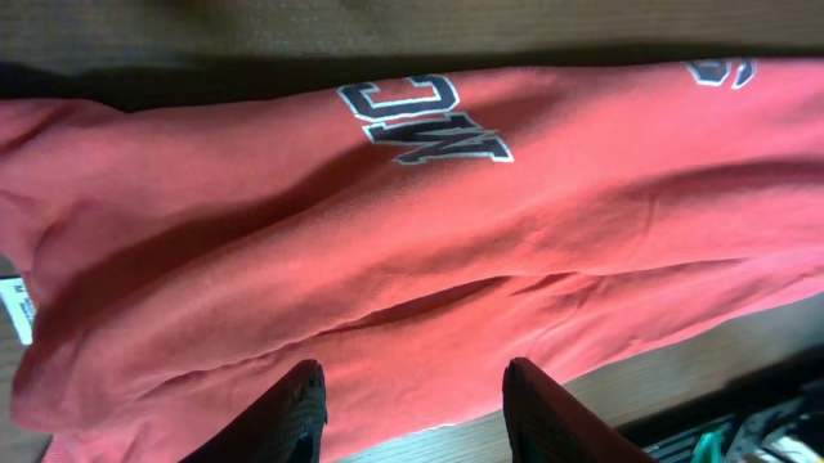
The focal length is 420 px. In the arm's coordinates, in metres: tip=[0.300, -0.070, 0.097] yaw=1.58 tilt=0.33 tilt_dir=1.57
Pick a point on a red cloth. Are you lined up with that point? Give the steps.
Red cloth: pixel (385, 245)
Where the gripper would land: (360, 267)
Error right in the picture ≈ 0.009 m
Error up in the picture ≈ 0.009 m
Picture right, in the arm's axes = (cos(yaw), sin(yaw)) = (cos(1.58), sin(1.58)) = (-0.009, 1.000)
Picture up, in the arm's axes = (-sin(yaw), cos(yaw)) = (-1.000, -0.009)
Move = error right * picture right + error up * picture up = 0.009 * (-0.009, 1.000) + 0.009 * (-1.000, -0.009) = (-0.009, 0.009) m
Goal = tip + move = (0.300, -0.070) + (-0.009, 0.009) = (0.291, -0.061) m
Distance to move = sqrt((-0.009)^2 + 0.009^2) = 0.013 m
Lined up (within 0.02 m)? 0.013 < 0.02, so yes
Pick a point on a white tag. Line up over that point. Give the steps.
White tag: pixel (19, 309)
Where the gripper would land: (360, 267)
Error right in the picture ≈ -0.125 m
Error up in the picture ≈ -0.028 m
Picture right, in the arm's axes = (cos(yaw), sin(yaw)) = (cos(1.58), sin(1.58)) = (-0.009, 1.000)
Picture up, in the arm's axes = (-sin(yaw), cos(yaw)) = (-1.000, -0.009)
Move = error right * picture right + error up * picture up = -0.125 * (-0.009, 1.000) + (-0.028) * (-1.000, -0.009) = (0.029, -0.125) m
Goal = tip + move = (0.300, -0.070) + (0.029, -0.125) = (0.329, -0.195) m
Distance to move = sqrt(0.029^2 + (-0.125)^2) = 0.128 m
Lined up before the move (within 0.02 m)? 0.128 >= 0.02, so no
